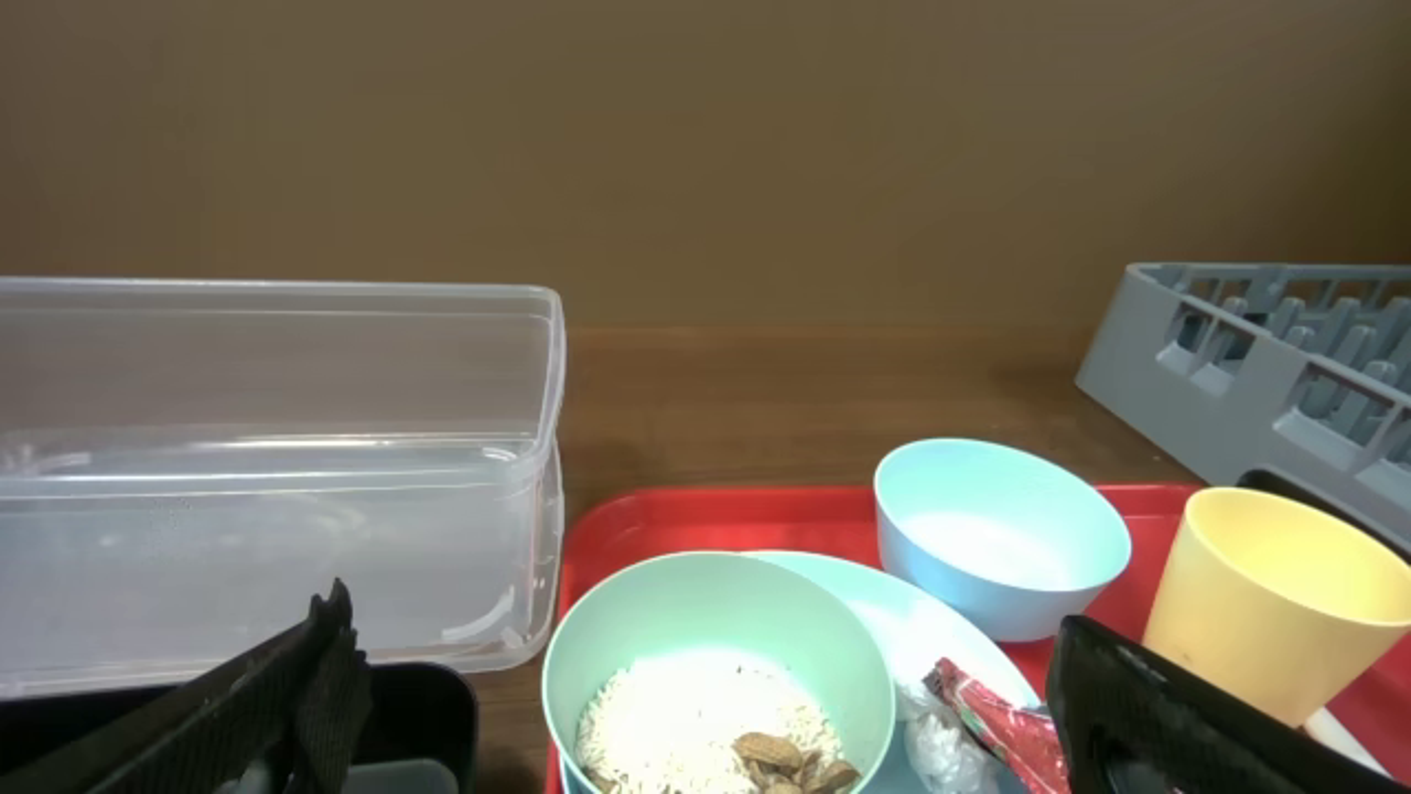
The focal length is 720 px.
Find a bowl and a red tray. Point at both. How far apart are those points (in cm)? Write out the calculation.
Bowl: at (1002, 532), depth ≈ 39.5 cm
Red tray: at (669, 519), depth ≈ 38.5 cm
Difference across the image ≈ 18.4 cm
Depth difference = 39.5 - 38.5 = 1.0 cm
Straight-line distance = √(difference across the image² + depth difference²) = √(18.4² + 1.0²) = 18.4 cm
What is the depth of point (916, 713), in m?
0.273
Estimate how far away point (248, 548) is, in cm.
26.1
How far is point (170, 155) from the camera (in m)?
0.497
